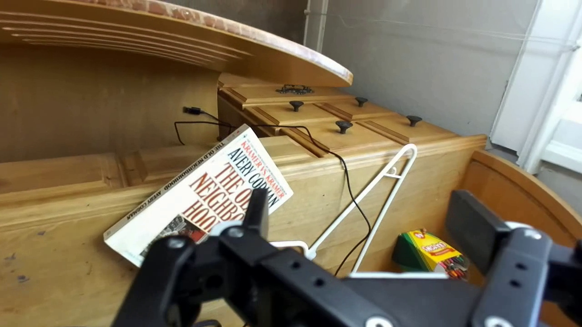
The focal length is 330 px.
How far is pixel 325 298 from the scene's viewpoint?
0.254 feet

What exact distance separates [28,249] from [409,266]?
0.548 metres

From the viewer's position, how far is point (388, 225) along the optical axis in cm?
58.2

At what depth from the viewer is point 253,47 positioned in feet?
0.939

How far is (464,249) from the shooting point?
5.65 inches

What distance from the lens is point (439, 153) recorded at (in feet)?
1.896

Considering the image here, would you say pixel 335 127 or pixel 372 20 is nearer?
pixel 335 127

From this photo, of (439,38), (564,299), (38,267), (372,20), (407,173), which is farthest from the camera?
(372,20)

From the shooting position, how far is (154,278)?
9.1 cm

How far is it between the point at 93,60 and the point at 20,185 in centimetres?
30.5

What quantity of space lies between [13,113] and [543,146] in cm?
89.3

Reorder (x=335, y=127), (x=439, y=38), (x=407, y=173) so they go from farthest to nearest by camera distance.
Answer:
(x=439, y=38)
(x=335, y=127)
(x=407, y=173)

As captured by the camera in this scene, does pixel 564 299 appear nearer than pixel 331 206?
Yes

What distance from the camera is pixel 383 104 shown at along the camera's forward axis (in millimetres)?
894

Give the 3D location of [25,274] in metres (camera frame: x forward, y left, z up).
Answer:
(0.302, 0.242, -0.100)

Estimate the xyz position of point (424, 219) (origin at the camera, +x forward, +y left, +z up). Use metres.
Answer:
(0.638, -0.250, -0.104)

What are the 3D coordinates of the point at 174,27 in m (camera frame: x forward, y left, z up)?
(0.249, 0.088, 0.103)

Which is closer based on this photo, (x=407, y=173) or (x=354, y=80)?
(x=407, y=173)

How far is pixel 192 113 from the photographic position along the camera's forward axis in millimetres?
675

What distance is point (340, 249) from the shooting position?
53.5 centimetres

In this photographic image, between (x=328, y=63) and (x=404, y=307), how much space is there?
261 mm

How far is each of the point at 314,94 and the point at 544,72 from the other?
1.540ft

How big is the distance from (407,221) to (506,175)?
0.619ft
